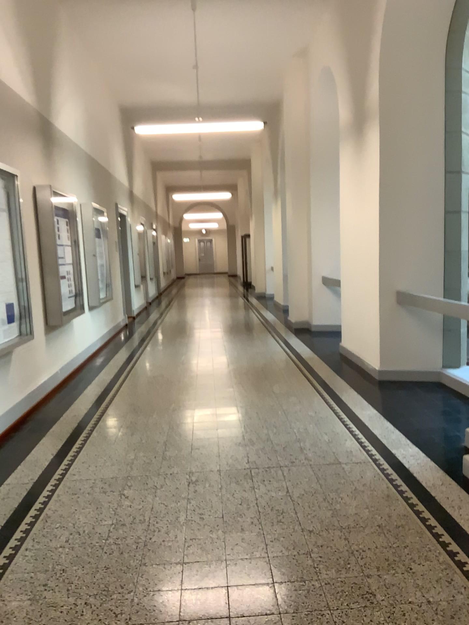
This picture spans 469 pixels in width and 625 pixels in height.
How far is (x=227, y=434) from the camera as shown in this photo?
407cm

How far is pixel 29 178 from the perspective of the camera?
4703 millimetres

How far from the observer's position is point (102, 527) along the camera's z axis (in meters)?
2.77

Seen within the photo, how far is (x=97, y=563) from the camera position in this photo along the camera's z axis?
245 cm

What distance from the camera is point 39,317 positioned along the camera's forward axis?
488cm

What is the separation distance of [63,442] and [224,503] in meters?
1.67

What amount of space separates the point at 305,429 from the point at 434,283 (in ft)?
6.12

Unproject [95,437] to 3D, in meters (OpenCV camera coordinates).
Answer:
(-1.11, 1.00, 4.14)

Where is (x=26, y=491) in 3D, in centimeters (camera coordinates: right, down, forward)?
(-128, 111, 322)

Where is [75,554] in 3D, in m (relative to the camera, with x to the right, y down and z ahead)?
(-0.77, 1.18, 2.53)

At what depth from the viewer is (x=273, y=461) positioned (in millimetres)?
3533

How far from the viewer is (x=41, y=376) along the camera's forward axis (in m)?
4.93

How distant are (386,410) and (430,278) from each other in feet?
4.26

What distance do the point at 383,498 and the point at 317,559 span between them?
0.72 meters

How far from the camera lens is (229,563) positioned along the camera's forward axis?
2.41 metres

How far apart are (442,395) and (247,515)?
2.64 m

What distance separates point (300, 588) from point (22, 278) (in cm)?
353

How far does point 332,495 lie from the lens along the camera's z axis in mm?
3016
